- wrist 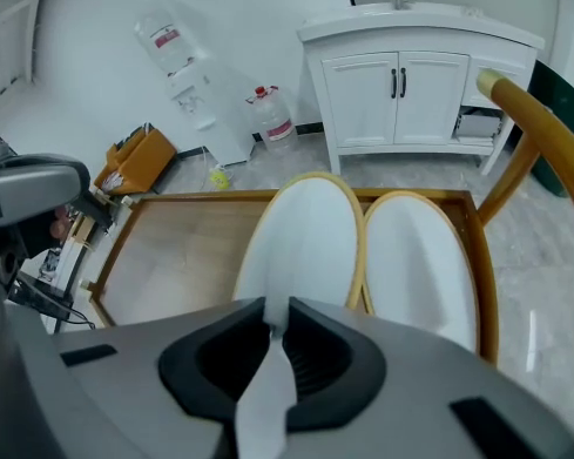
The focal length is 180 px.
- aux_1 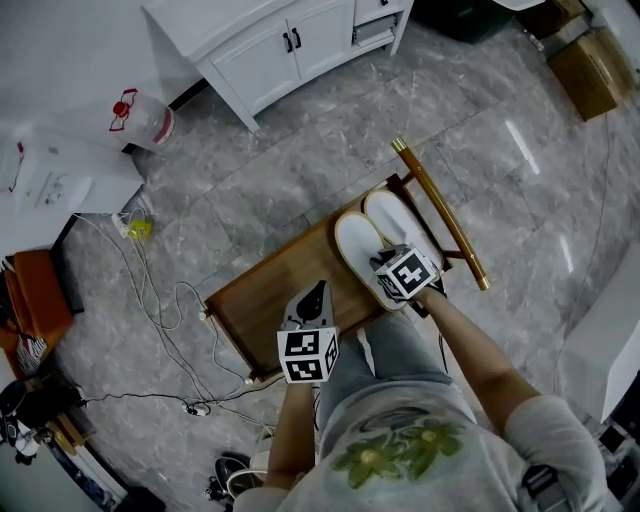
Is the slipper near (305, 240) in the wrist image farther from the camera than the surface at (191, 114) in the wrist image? no
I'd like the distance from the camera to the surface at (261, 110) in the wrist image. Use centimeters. 100.0 centimetres
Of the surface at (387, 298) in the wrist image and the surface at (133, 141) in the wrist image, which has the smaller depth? the surface at (387, 298) in the wrist image
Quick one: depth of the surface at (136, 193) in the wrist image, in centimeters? 185.6 centimetres
